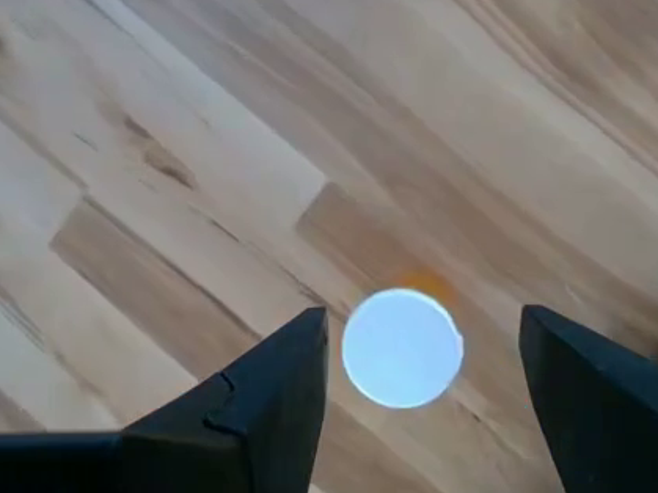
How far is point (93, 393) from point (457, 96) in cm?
25.8

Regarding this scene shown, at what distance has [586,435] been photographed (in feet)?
0.25

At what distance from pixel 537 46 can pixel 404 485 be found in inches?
9.06

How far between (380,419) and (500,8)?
0.21 meters

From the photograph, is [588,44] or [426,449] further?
[426,449]

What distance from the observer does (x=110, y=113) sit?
283mm

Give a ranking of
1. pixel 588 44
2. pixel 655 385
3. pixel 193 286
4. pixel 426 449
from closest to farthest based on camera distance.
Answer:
pixel 655 385 < pixel 588 44 < pixel 426 449 < pixel 193 286

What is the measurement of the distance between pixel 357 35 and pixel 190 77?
3.52 inches

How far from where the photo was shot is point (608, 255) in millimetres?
228

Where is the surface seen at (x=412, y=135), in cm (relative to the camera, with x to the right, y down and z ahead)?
(4.1, -5.4, 24.5)

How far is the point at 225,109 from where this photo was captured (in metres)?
0.27

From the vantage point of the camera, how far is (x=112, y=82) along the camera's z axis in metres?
0.28

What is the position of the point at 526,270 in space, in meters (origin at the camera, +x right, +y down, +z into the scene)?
(0.096, 0.012, 0.238)

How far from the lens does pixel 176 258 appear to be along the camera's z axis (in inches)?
11.13

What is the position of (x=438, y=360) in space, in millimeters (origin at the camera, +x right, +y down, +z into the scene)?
(41, 42, 186)

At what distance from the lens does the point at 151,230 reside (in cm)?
28.4

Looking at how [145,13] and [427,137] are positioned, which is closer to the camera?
[427,137]

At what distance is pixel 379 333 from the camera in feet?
0.63

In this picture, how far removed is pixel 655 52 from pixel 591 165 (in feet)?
0.19

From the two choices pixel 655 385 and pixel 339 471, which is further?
pixel 339 471

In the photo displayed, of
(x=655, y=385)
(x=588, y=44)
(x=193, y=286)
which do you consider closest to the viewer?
(x=655, y=385)

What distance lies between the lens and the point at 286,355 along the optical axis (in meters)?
0.08

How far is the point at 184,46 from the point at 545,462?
0.28 m
